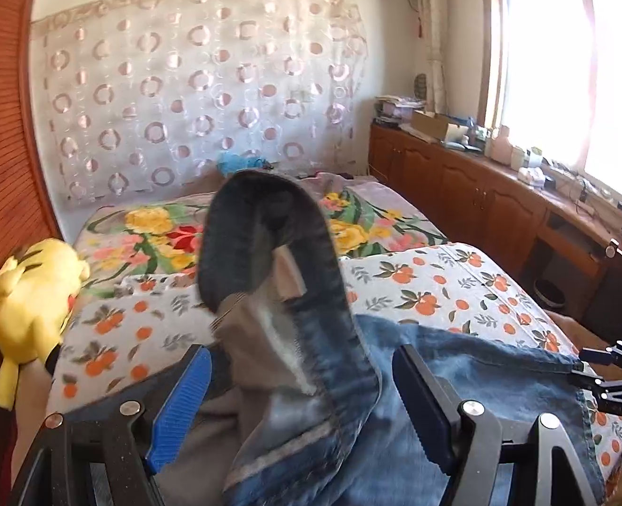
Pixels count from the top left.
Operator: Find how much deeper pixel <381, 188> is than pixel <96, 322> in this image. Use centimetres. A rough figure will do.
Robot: 116 cm
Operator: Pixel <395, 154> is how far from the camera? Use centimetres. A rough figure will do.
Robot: 194 cm
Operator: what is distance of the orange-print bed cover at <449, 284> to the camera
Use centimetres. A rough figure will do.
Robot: 38 cm
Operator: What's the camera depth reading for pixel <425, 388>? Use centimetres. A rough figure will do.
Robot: 8 cm
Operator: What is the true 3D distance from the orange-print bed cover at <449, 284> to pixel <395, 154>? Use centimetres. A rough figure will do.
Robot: 177 cm
